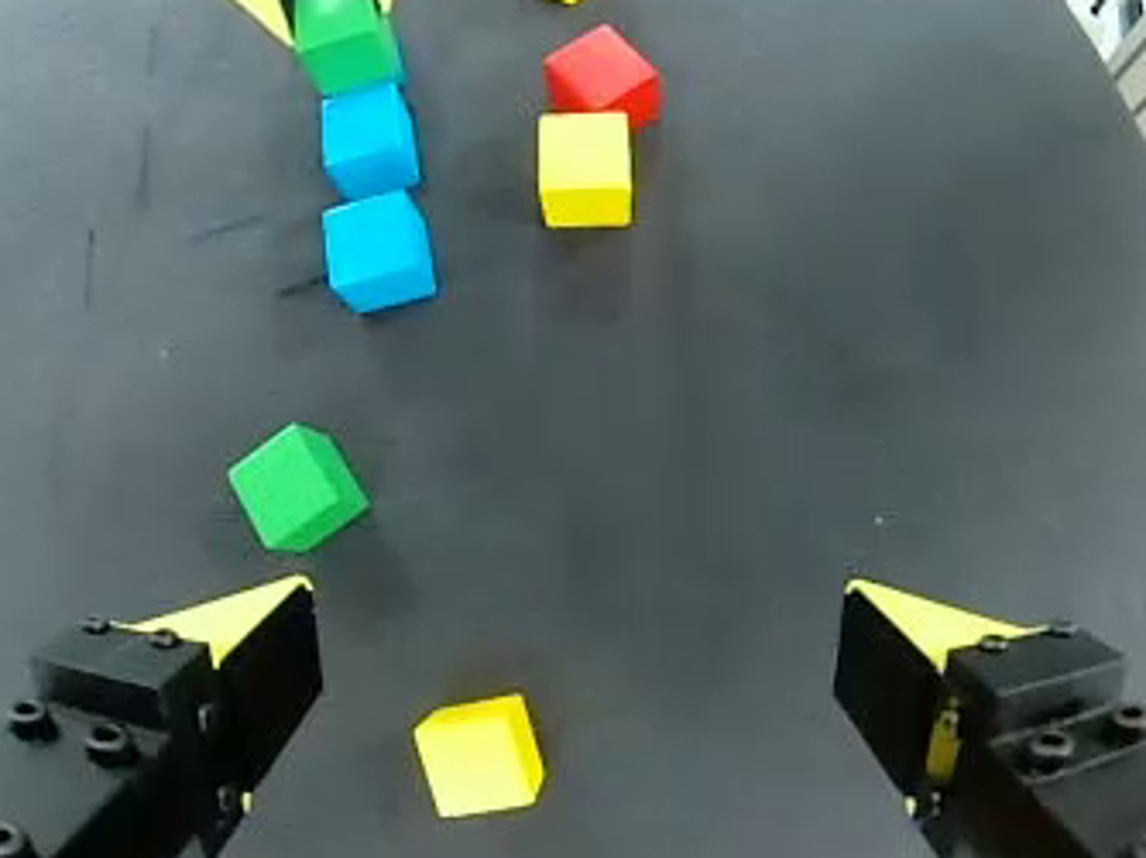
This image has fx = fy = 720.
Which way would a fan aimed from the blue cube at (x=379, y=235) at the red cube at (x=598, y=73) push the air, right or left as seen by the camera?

right

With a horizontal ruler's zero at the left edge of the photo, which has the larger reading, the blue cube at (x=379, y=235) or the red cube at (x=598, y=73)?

the red cube

